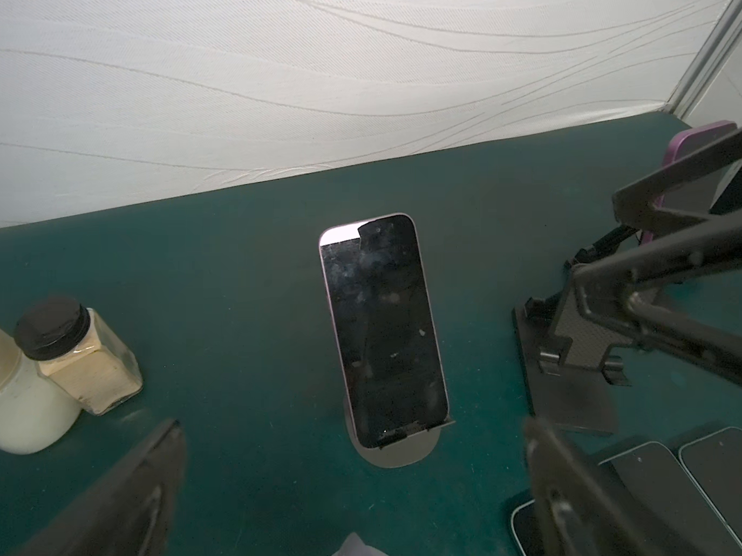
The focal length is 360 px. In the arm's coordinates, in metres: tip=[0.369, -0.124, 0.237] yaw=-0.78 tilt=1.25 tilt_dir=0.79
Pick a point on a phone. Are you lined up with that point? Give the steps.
Phone: pixel (381, 327)
Going straight down, the gripper lands at: (349, 554)
Error right in the picture ~ 0.022 m
Error up in the picture ~ 0.105 m
Picture right, in the arm's axes = (cos(yaw), sin(yaw)) = (cos(-0.78), sin(-0.78)) = (0.711, -0.703)
Picture up, in the arm's axes = (-sin(yaw), cos(yaw)) = (0.703, 0.711)
Move = error right * picture right + error up * picture up = 0.022 * (0.711, -0.703) + 0.105 * (0.703, 0.711) = (0.089, 0.059) m
New position = tip + move = (0.369, -0.124) + (0.089, 0.059) = (0.458, -0.065) m
Distance to move = sqrt(0.089**2 + 0.059**2) = 0.107 m
Lined up (within 0.02 m)? 0.107 >= 0.02, so no
